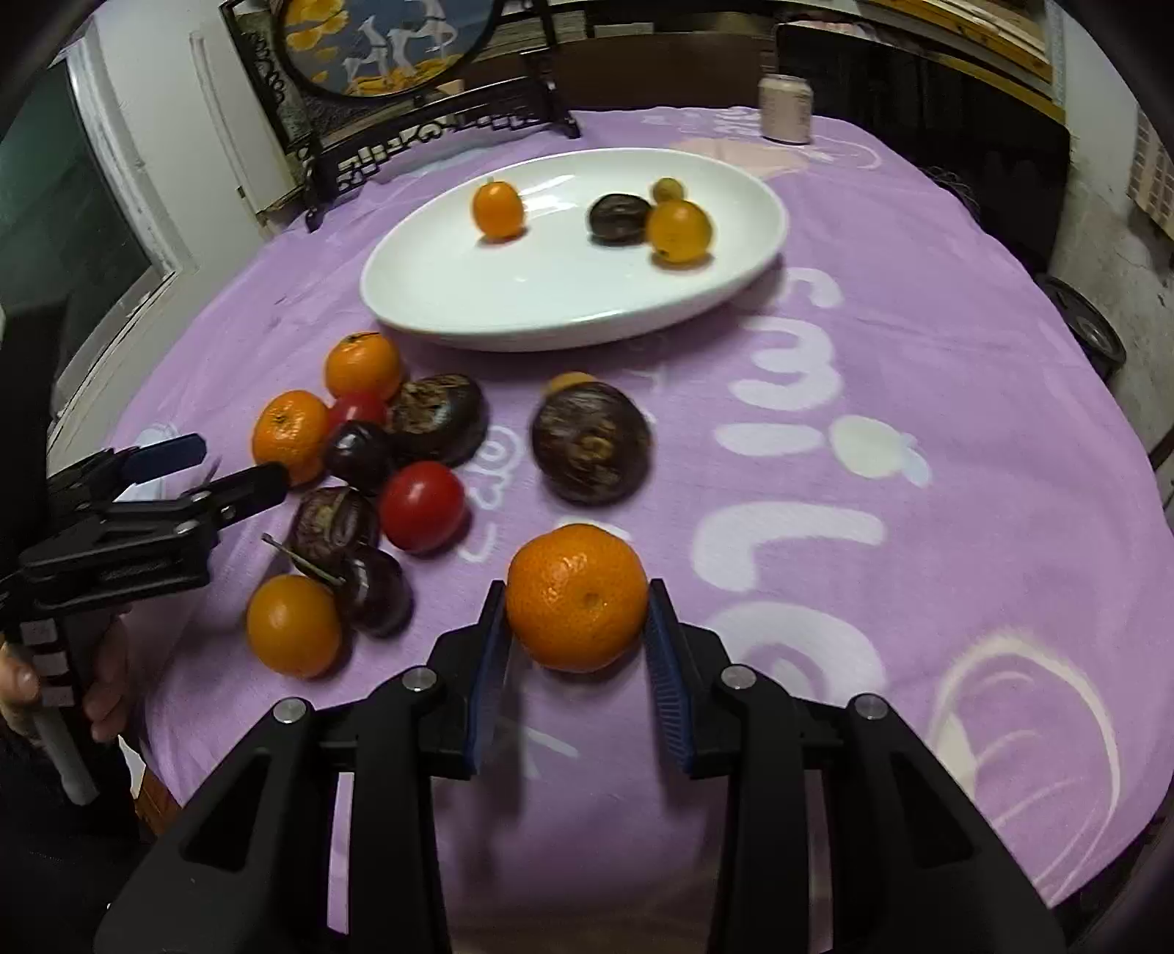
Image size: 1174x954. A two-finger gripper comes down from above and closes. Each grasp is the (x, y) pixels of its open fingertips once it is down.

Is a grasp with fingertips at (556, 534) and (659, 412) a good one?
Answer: Yes

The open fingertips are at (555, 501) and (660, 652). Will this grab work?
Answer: No

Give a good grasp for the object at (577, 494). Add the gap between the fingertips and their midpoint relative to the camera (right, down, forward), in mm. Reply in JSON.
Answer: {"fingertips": [[508, 481], [682, 438]], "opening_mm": 64, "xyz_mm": [4, -7, 158]}

